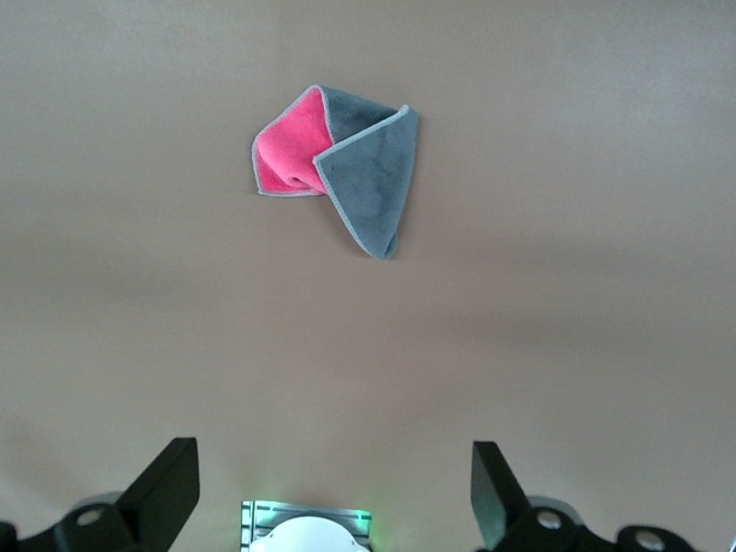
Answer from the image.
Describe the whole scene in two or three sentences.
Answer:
A folded cloth, pink on one side and grey-blue on the other with a pale edge, lies on a plain beige surface. Two black gripper fingers reach in from the bottom corners, with a white rounded part and a greenish glow between them. Nothing else is lying on the surface.
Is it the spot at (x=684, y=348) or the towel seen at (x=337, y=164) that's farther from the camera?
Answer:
spot at (x=684, y=348)
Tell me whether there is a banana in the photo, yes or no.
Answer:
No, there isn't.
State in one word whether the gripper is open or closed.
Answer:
Open
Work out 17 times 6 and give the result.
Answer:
It's 102.
